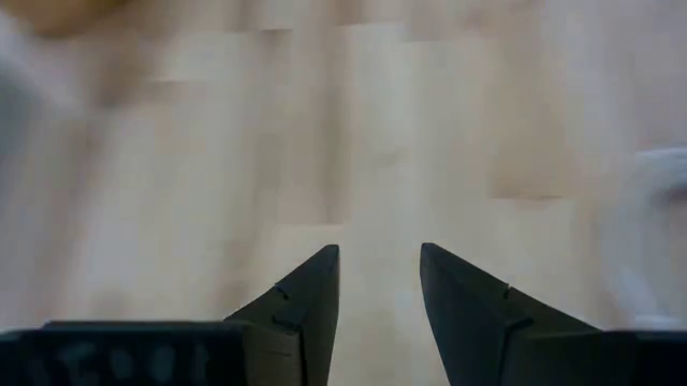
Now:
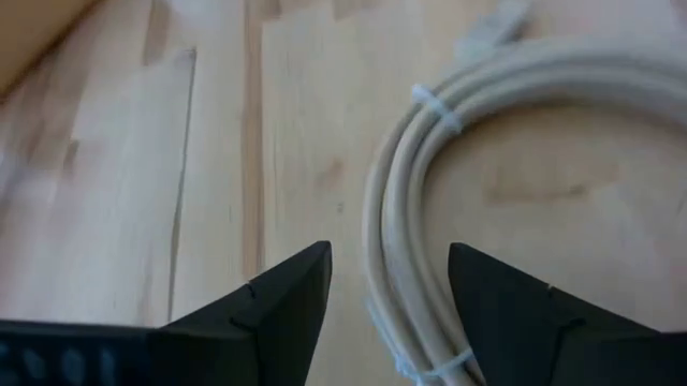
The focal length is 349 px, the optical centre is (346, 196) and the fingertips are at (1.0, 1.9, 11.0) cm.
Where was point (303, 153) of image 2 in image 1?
[372, 138]
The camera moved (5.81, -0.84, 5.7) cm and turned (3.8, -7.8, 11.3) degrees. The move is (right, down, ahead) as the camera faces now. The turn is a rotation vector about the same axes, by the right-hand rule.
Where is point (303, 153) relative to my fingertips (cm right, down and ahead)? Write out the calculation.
Match in image 1: (372, 138)
Lens distortion: small
Without the rotation = (372, 138) rotated by (-3.8, 7.8, -11.3) degrees = (410, 152)
Disparity in x = 410 - 303 = 107 px
Pixels from centre = 410 - 346 = 64 px
Depth = (focal length * move right - pixels from centre * move ahead) / disparity = (349 * 5.81 - 64 * 5.7) / 107 = (2027.69 - 364.8) / 107 = 1662.89 / 107 = 15.5 cm
Right of the camera = (x - centre x) * depth / focal length = (303 - 346) * 15.5 / 349 = -1.9 cm
Down from the camera = (y - centre y) * depth / focal length = (153 - 196) * 15.5 / 349 = -1.9 cm
Offset = (right, down, depth) - fingertips = (-1.9, -1.9, 15.5) - (1.0, 1.9, 11.0) = (-2.9, -3.8, 4.5) cm
Between the fingers? no
